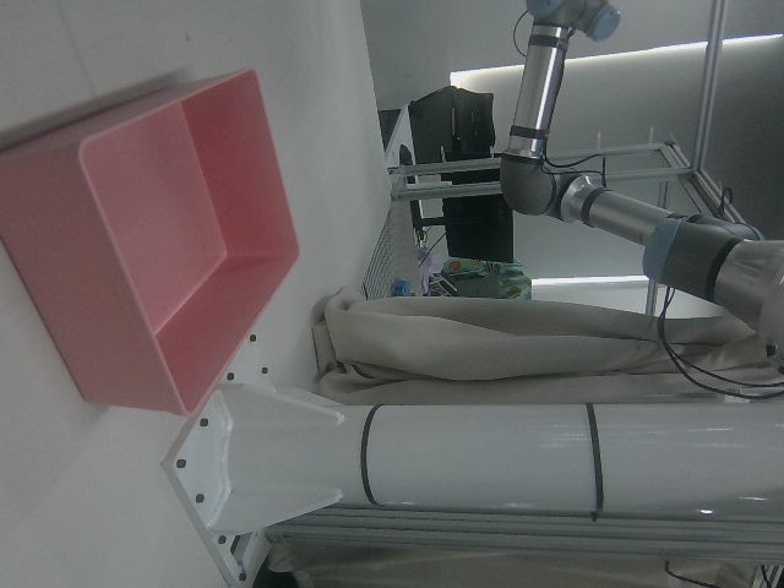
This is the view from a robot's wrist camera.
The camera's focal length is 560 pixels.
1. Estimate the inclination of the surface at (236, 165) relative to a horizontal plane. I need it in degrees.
89°
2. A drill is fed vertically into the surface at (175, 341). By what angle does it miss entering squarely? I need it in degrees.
90°
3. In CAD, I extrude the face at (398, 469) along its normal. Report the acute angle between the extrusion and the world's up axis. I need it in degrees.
88°
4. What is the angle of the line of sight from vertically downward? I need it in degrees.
78°
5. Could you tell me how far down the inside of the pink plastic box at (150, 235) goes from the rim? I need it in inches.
3.8 inches
